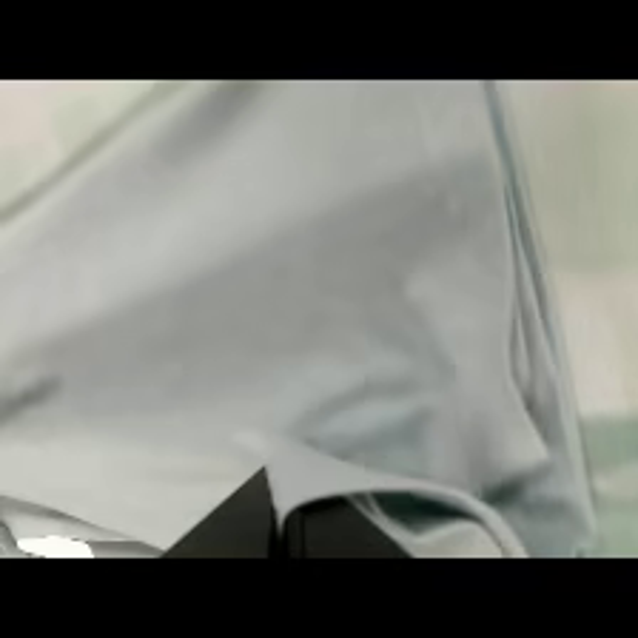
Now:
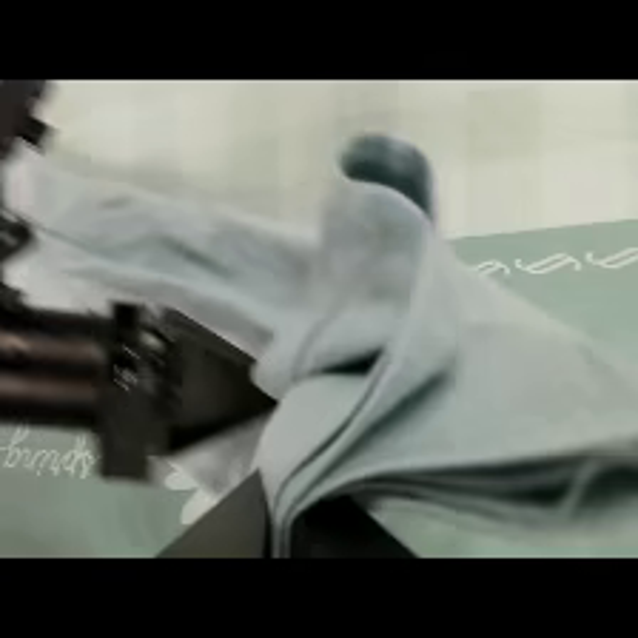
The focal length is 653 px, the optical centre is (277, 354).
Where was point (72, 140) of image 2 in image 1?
out of view
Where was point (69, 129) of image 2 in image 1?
out of view
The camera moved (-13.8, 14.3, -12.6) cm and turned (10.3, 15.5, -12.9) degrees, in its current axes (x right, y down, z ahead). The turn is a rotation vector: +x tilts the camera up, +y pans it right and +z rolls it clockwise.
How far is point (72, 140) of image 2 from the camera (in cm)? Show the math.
In image 1: out of view, so can't triangulate
Estimated depth: about 50.4 cm
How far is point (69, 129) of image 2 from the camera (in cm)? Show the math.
In image 1: out of view, so can't triangulate
Estimated depth: about 50.4 cm
